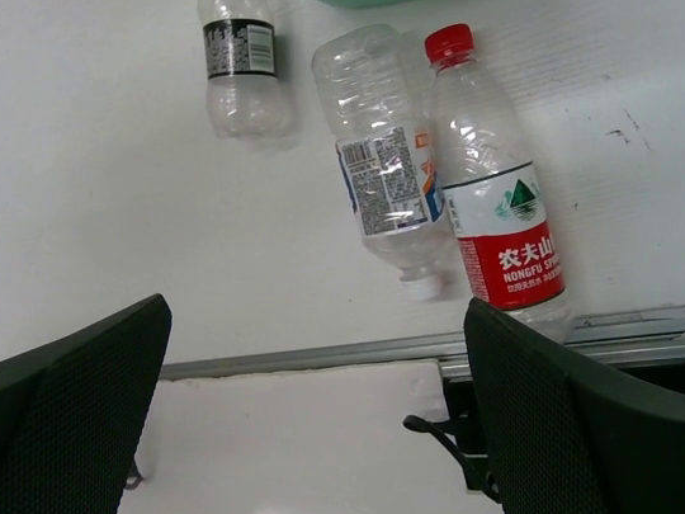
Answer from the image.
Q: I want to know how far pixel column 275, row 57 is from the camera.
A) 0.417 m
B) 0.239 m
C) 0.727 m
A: A)
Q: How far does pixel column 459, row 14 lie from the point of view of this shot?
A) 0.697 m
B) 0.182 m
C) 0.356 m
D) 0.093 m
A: C)
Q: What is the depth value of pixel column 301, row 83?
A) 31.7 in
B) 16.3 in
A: B)
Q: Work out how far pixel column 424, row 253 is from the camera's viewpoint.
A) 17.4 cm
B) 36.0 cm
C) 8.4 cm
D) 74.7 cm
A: B)
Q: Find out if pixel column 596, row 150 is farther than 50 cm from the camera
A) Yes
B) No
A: B)
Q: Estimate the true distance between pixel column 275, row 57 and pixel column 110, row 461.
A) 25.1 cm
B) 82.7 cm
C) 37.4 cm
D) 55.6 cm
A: C)
